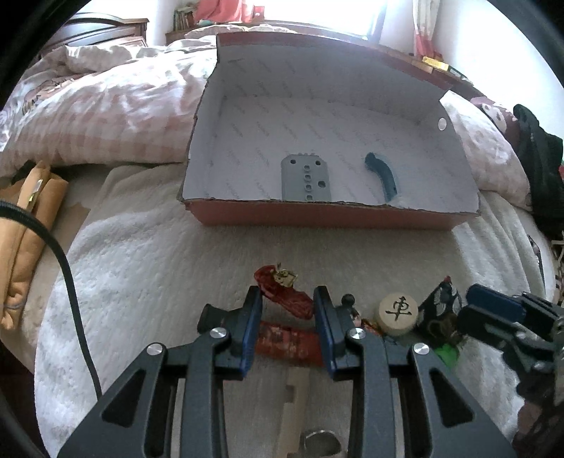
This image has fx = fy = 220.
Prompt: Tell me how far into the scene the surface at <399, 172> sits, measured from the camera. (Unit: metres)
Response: About 0.211 m

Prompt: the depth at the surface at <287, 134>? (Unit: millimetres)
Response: About 206 mm

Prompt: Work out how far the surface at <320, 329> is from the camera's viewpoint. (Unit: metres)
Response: About 0.093 m

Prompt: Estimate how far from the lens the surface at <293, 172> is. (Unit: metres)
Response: About 0.188 m

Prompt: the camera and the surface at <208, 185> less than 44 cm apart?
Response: Yes

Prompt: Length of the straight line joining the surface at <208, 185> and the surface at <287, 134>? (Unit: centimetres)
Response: About 9.7 cm

